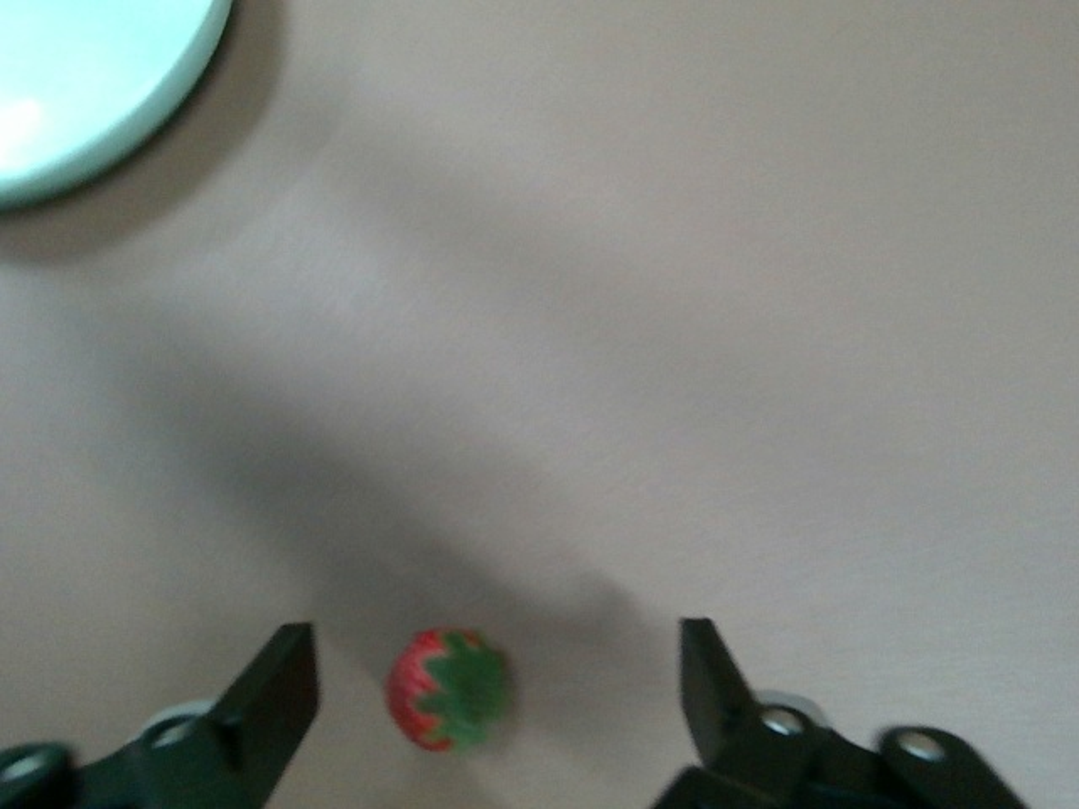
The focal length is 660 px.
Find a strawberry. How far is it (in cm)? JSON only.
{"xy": [447, 686], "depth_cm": 17.5}
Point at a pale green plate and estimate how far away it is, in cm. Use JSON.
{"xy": [95, 71], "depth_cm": 25.9}
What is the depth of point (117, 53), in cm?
26.0
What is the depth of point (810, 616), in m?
0.182
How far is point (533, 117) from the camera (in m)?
0.238
